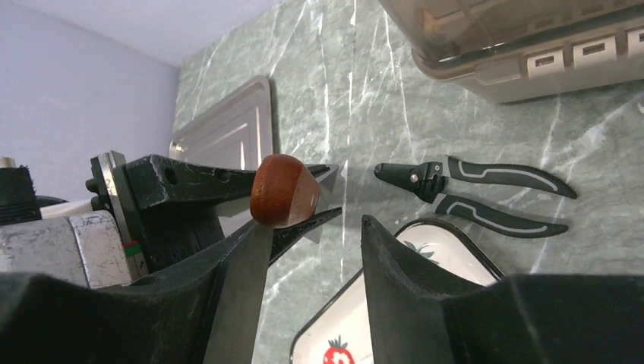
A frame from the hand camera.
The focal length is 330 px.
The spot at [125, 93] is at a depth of 70 cm.
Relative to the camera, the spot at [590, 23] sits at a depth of 16 cm.
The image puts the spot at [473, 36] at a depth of 18 cm.
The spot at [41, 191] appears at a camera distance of 59 cm.
